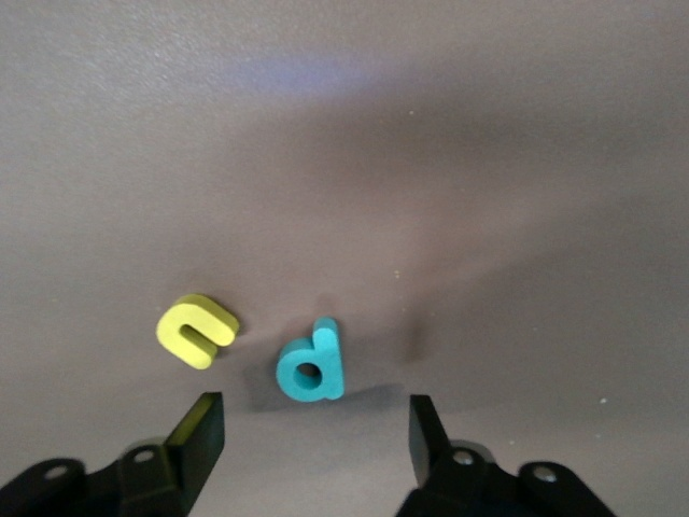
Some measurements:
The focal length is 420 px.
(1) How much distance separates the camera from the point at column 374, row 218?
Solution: 14.0 centimetres.
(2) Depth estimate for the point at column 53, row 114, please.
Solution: 13.0 centimetres.
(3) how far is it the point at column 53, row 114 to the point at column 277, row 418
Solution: 13.5 centimetres.
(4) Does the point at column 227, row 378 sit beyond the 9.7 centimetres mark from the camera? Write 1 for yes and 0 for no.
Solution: 1
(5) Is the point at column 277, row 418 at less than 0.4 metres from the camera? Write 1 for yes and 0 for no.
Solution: 1
